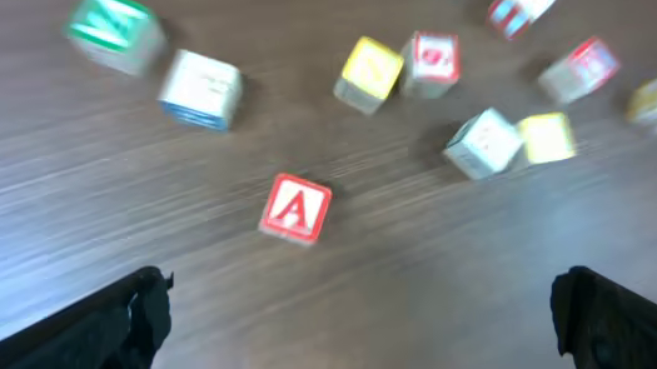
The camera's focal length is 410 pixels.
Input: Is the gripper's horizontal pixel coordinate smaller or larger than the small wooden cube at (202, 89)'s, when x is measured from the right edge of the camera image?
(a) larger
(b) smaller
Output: (b)
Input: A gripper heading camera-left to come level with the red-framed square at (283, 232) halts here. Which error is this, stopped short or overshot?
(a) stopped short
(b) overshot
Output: (a)
